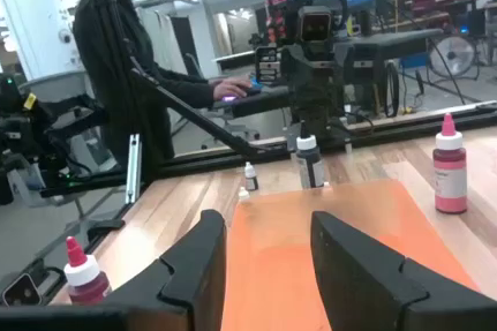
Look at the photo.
Looking through the camera, which side of the bottle at (451, 157) does the white cap at (250, 174) not sit on, right or left?
Answer:
right
To crop away whatever lies beyond the white cap at (250, 174), on the side opposite the bottle at (451, 157), which edge of the image would you trim, left or right?
Answer:
left
